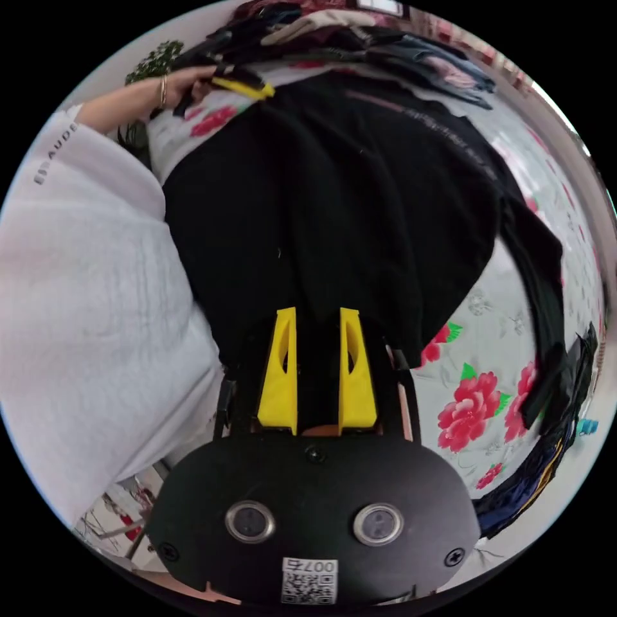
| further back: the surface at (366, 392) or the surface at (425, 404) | surface at (425, 404) |
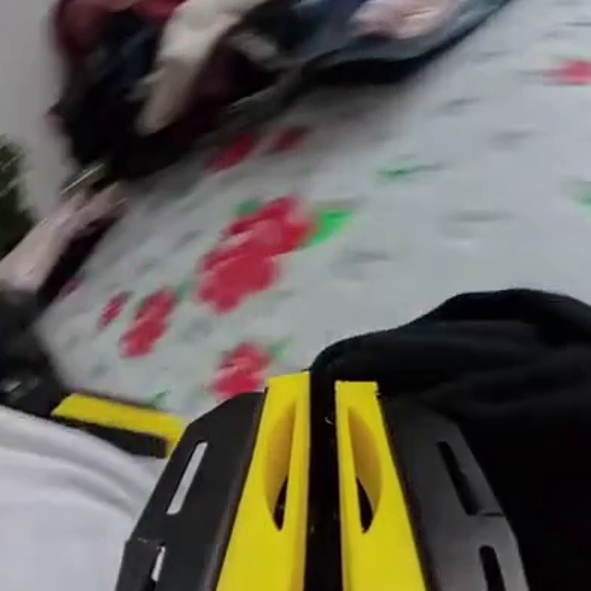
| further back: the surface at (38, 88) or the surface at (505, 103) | surface at (38, 88) |
